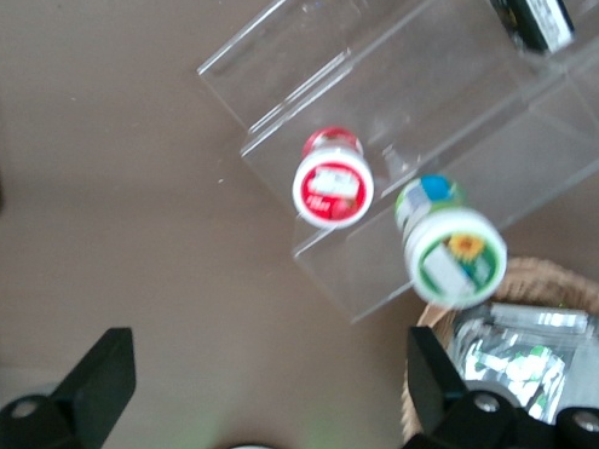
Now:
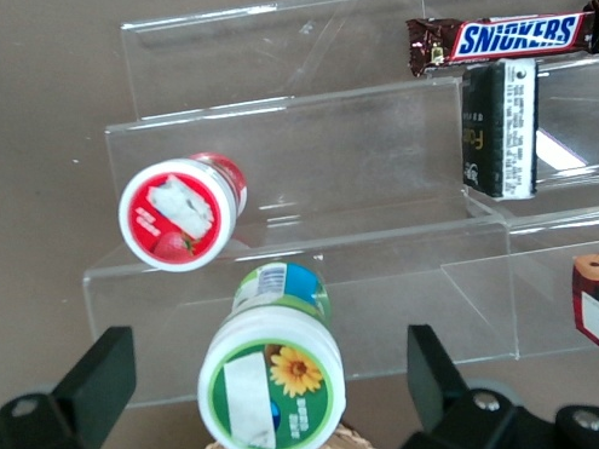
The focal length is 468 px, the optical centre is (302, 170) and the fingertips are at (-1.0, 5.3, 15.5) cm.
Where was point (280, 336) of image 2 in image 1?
[445, 230]
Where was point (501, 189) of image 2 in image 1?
[547, 46]
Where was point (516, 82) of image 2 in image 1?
out of view
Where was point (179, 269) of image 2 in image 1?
[353, 220]
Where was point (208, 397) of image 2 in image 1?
[422, 283]
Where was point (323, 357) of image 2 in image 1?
[478, 229]
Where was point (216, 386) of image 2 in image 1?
[423, 276]
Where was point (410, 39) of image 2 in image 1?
out of view
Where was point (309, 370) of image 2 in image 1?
[473, 240]
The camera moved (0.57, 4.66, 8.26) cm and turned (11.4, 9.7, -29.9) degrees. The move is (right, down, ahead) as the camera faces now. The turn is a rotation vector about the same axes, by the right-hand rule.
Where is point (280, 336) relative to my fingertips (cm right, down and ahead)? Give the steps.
Match in image 1: (445, 230)
Lens distortion: small
Corrected for the turn = (445, 230) rotated by (-11.4, -9.7, 29.9) degrees = (297, 367)
Parallax in y = 367 - 336 = 31 px
Pixels from centre = 367 - 170 = 197 px
Depth = (focal length * move down - pixels from centre * move ahead) / parallax = (468 * 4.66 - 197 * 8.26) / 31 = (2180.88 - 1627.22) / 31 = 553.66 / 31 = 17.9 cm
Right of the camera = (x - centre x) * depth / focal length = (280 - 302) * 17.9 / 468 = -0.8 cm
Down from the camera = (y - centre y) * depth / focal length = (336 - 170) * 17.9 / 468 = 6.3 cm
From the fingertips = (right, down, depth) - fingertips = (-0.8, 6.3, 17.9) - (-1.0, 5.3, 15.5) = (0.2, 1.0, 2.4) cm
Would closing now pinch that exact spot? no
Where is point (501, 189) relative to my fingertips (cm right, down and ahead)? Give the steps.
Match in image 1: (547, 46)
Lens distortion: small
Corrected for the turn = (547, 46) rotated by (-11.4, -9.7, 29.9) degrees = (458, 250)
Parallax in y = 250 - 189 = 61 px
Pixels from centre = 250 - 170 = 80 px
Depth = (focal length * move down - pixels from centre * move ahead) / parallax = (468 * 4.66 - 80 * 8.26) / 61 = (2180.88 - 660.8) / 61 = 1520.08 / 61 = 24.9 cm
Right of the camera = (x - centre x) * depth / focal length = (501 - 302) * 24.9 / 468 = 10.6 cm
Down from the camera = (y - centre y) * depth / focal length = (189 - 170) * 24.9 / 468 = 1.0 cm
From the fingertips = (right, down, depth) - fingertips = (10.6, 1.0, 24.9) - (-1.0, 5.3, 15.5) = (11.6, -4.3, 9.4) cm
Would closing now pinch that exact spot? no
